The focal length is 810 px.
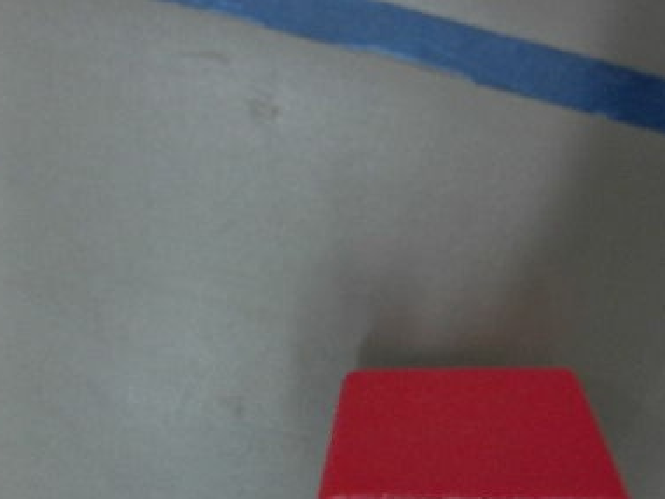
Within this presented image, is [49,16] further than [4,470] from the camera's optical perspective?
No

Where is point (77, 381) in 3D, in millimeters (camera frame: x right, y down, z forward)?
(-63, 33, 205)

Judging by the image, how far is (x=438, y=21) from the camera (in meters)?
0.169

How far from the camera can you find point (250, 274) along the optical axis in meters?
0.193

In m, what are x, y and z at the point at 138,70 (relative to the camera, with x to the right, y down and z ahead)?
(-0.043, -0.040, 0.185)

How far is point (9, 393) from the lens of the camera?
20.8cm

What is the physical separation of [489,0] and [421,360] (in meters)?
0.083

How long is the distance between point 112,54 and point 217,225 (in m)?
0.044

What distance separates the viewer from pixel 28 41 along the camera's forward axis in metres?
0.186

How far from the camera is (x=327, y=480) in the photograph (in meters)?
0.138

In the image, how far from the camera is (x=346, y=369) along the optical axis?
197mm

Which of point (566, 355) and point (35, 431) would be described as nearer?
point (566, 355)

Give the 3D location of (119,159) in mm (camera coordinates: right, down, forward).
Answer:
(-48, -20, 190)

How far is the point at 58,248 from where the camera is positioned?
0.197m

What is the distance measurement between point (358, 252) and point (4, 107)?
0.283ft

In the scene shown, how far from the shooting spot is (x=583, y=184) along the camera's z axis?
0.175 m

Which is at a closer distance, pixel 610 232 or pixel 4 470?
pixel 610 232

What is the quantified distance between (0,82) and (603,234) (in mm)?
139

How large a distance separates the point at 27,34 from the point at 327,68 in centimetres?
6.7

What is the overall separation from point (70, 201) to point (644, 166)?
0.429ft

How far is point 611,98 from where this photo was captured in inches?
6.61
